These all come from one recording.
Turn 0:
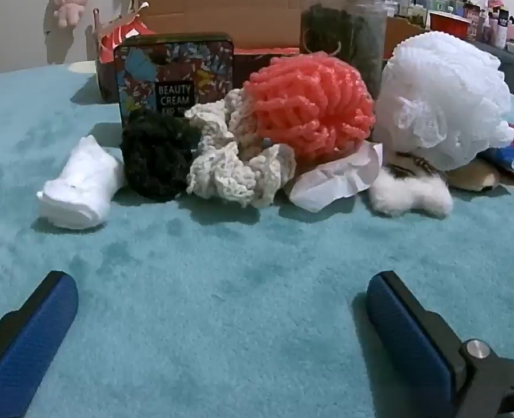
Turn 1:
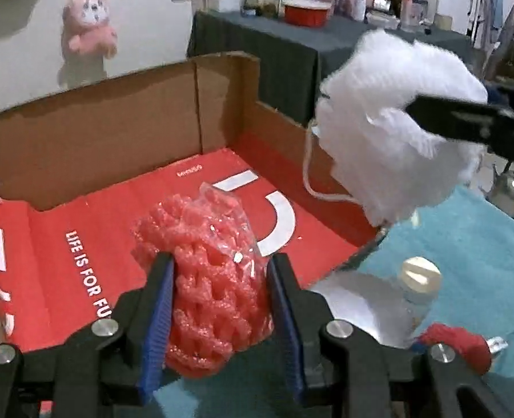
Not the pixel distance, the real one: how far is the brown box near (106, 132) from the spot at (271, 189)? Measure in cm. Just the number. 20.4
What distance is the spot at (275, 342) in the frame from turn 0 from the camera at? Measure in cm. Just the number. 9.8
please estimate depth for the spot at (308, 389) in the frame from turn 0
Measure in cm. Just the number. 8.4
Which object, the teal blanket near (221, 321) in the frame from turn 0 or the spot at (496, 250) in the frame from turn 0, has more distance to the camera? spot at (496, 250) in the frame from turn 0
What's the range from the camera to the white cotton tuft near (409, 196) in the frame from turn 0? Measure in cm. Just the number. 15.4
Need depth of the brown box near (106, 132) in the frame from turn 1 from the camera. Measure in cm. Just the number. 36.2
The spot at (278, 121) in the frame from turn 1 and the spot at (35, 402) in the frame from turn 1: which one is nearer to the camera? spot at (35, 402) in the frame from turn 1
